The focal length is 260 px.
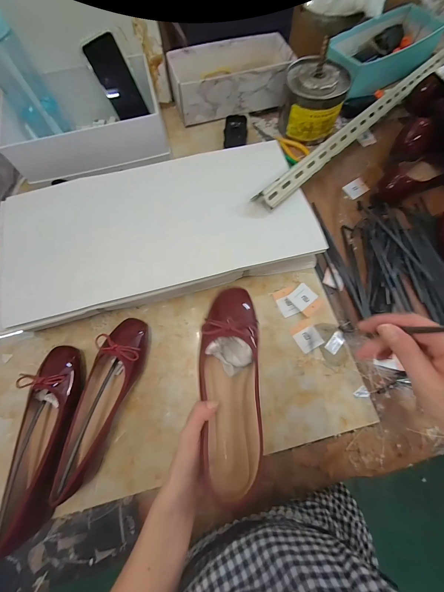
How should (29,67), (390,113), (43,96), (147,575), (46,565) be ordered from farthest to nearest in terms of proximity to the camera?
(390,113)
(43,96)
(29,67)
(46,565)
(147,575)

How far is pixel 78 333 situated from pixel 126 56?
21.92 inches

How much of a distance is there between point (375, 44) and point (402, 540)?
1.546 m

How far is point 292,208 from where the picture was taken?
445 millimetres

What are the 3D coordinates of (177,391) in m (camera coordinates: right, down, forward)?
(-0.075, 0.159, 0.426)

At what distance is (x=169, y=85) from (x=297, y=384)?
0.714 metres

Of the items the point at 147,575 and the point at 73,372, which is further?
the point at 73,372

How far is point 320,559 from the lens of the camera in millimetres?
232

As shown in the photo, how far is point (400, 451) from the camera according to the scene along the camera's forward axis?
0.386 metres

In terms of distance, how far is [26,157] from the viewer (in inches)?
18.71

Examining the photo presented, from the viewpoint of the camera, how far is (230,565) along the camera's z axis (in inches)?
10.11

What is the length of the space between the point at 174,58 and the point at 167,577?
882mm

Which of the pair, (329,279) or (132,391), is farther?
(329,279)

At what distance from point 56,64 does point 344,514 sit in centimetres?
93.9

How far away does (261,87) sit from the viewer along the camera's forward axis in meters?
0.573

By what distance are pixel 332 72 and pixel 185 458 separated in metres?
0.737

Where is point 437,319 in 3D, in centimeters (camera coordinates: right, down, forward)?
(38.5, 4.3, 45.6)

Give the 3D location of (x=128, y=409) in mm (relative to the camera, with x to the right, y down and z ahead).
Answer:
(-152, 184, 413)

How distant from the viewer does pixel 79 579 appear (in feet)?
1.180

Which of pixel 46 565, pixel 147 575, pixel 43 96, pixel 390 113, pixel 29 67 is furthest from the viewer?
pixel 390 113

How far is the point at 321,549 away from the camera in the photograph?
243 mm

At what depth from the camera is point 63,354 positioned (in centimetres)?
41.9

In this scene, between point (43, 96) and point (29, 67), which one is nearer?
point (29, 67)
